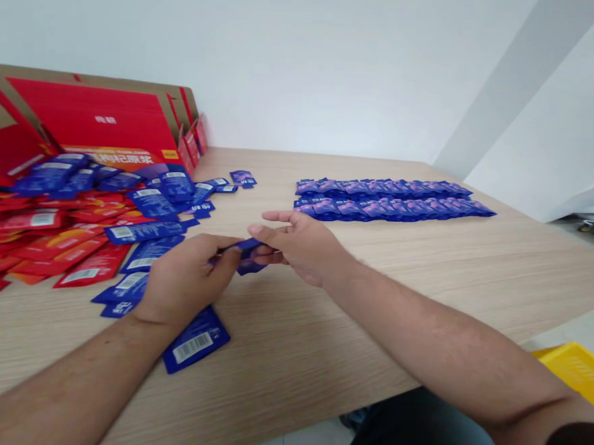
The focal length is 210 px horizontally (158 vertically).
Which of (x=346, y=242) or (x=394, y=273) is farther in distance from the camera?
(x=346, y=242)

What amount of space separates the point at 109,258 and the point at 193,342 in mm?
245

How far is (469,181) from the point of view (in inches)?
37.87

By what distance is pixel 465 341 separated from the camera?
0.177m

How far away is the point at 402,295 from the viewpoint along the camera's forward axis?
0.663ft

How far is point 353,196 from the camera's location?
24.06 inches

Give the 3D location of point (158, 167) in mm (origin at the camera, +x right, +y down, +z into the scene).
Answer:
(-349, -190, 600)

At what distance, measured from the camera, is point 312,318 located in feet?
1.025

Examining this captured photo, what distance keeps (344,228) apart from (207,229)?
0.302m

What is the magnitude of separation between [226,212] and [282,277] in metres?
0.270

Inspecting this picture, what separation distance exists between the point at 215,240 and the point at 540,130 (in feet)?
4.431

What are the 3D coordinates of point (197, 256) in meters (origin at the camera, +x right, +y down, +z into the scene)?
(-0.103, 0.047, 0.242)

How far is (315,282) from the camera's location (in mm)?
245

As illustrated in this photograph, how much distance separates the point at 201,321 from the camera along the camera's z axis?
11.83 inches

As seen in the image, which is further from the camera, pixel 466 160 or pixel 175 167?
pixel 466 160

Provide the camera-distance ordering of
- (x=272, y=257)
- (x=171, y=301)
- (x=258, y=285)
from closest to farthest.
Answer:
(x=171, y=301) < (x=272, y=257) < (x=258, y=285)

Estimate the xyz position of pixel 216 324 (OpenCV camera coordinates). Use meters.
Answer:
(-0.102, 0.178, 0.297)

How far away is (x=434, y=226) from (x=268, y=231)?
1.569 ft

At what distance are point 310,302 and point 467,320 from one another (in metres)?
0.210

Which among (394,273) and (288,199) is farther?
(288,199)

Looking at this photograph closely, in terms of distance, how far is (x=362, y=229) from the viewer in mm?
499

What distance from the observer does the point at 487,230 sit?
0.494 m

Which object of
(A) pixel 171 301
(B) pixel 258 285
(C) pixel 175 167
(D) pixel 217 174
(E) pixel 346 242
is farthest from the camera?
(D) pixel 217 174
